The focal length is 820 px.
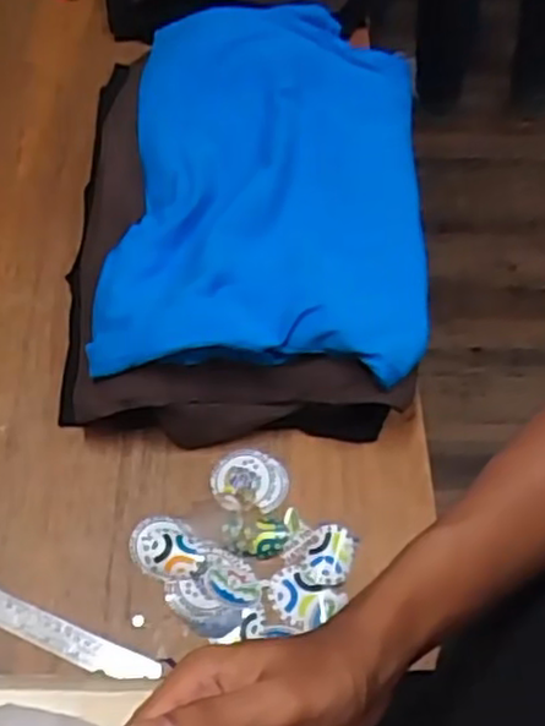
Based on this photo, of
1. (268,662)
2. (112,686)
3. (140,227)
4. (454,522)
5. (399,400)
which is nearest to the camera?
(268,662)

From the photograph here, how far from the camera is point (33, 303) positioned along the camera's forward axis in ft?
2.934

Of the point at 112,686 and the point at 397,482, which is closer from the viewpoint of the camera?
the point at 112,686

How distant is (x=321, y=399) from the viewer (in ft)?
2.577

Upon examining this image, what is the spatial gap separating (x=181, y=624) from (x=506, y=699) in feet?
1.132

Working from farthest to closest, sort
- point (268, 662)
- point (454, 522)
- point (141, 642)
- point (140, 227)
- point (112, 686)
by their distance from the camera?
point (140, 227)
point (141, 642)
point (112, 686)
point (454, 522)
point (268, 662)

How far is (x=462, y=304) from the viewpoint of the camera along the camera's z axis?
6.353 feet

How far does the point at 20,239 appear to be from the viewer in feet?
3.007

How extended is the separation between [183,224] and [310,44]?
32.9cm

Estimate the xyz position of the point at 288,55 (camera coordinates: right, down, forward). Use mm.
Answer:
(17, -370, 1022)

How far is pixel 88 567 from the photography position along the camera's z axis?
734 mm

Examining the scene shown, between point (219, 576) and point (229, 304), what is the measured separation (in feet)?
0.819

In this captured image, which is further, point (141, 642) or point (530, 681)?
point (141, 642)

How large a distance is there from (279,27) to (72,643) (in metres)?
0.761

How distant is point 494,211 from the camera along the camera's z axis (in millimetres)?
2125

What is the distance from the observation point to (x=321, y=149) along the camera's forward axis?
3.265 feet

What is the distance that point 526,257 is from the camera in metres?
2.059

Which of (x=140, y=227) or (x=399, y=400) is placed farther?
(x=140, y=227)

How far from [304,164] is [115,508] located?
0.464 metres

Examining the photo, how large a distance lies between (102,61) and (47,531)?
641mm

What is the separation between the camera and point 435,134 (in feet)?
7.388

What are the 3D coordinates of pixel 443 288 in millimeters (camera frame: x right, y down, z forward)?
(396, -169, 1951)

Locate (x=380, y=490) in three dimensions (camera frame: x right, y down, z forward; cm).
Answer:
(10.4, 12.7, 80.4)
